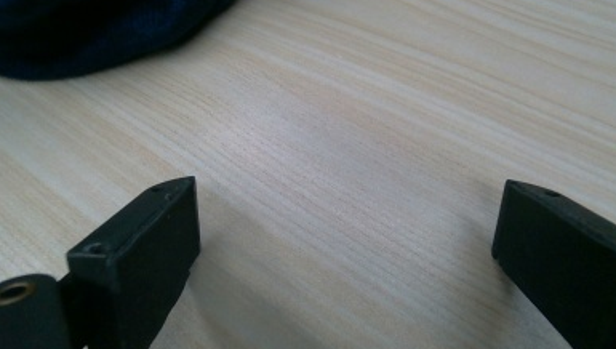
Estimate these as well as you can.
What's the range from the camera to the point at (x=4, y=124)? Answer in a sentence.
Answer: That's 126 mm.
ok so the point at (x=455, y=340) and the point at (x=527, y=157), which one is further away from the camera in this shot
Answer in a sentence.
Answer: The point at (x=527, y=157) is the farther one.
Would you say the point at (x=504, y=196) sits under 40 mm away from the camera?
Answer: no
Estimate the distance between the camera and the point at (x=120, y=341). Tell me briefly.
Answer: Looks like 55 mm.
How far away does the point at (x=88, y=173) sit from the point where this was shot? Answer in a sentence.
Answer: It's 116 mm away.
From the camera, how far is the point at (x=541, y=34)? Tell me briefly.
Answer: 142 mm, roughly.
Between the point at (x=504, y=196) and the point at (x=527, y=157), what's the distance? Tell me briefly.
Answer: Around 44 mm, point to point.
